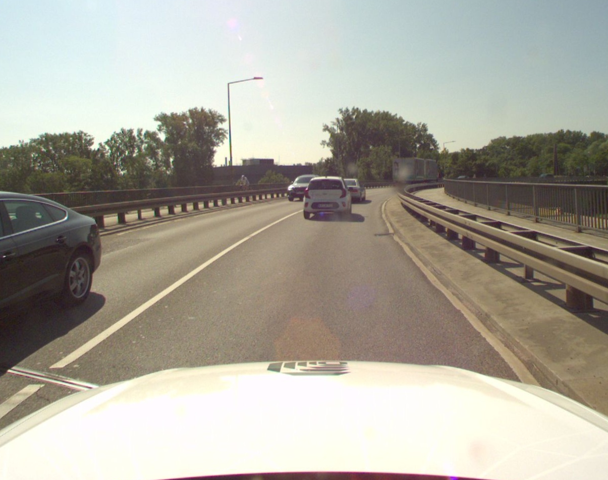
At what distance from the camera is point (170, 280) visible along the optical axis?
277 inches

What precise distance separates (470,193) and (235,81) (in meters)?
20.5

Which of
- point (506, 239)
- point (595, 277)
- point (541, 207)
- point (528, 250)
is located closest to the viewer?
point (595, 277)

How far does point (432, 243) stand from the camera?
31.6 feet

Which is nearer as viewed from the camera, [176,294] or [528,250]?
[528,250]

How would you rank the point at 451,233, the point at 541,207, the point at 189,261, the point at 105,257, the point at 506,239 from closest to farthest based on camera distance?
the point at 506,239, the point at 105,257, the point at 189,261, the point at 451,233, the point at 541,207

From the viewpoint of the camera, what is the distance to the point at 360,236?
1182cm

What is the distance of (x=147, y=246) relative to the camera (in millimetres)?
10545

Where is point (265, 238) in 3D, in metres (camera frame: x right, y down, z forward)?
(-0.91, -0.05, 11.56)

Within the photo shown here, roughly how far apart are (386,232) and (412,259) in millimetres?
4478

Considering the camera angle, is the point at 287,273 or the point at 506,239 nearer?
the point at 506,239

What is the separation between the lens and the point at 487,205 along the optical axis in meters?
18.1

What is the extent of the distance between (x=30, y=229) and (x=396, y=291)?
4.21 metres

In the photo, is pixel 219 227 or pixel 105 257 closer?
pixel 105 257

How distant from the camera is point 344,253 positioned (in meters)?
9.11

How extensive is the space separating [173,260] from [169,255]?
713 mm

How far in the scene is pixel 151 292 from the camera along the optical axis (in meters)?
6.41

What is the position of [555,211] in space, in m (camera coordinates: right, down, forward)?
(5.92, -0.69, 11.58)

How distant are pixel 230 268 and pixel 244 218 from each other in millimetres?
9641

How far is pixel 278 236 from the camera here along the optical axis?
11.8 m

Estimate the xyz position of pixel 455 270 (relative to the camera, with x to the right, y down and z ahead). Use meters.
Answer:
(2.18, 0.41, 7.18)

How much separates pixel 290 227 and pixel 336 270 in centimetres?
627

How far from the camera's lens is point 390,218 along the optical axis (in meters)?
16.3
